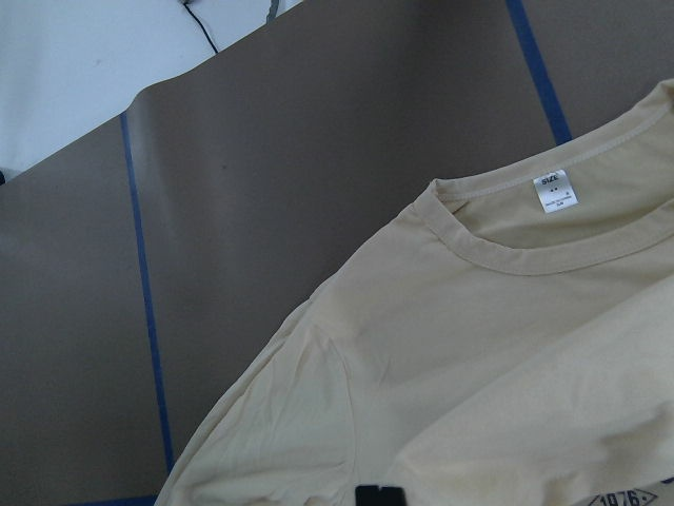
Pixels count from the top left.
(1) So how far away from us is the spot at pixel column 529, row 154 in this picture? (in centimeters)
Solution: Around 33.5 cm.
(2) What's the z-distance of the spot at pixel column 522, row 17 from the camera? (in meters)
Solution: Depth: 0.346 m.
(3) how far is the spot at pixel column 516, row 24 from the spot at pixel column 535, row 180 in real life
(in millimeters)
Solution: My estimate is 116 mm.
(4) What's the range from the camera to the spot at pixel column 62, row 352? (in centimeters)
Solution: It's roughly 53.9 cm from the lens.
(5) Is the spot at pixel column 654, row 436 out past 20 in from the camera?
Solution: No
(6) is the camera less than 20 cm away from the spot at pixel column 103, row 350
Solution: No
